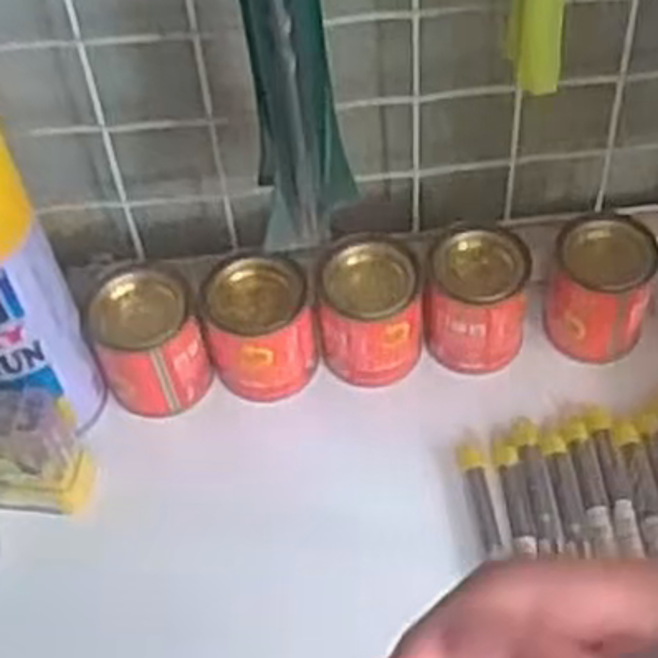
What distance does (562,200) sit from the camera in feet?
2.26

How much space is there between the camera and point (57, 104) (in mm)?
608

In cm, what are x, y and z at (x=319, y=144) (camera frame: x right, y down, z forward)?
(-0.3, -8.3, 53.0)

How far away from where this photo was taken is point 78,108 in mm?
609

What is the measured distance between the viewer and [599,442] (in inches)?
24.04

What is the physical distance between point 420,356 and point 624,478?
13.5 cm

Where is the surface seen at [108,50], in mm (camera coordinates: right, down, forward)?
(-101, -130, 564)

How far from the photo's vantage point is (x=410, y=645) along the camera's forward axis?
0.28m

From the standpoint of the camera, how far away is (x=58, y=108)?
608mm

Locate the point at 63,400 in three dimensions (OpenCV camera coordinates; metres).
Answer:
(-0.132, 0.037, 0.605)

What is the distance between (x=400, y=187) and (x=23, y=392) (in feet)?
0.78

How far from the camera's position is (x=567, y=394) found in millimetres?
644

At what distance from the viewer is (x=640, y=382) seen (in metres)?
0.64

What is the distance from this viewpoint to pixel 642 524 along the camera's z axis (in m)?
0.58

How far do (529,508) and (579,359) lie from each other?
95mm
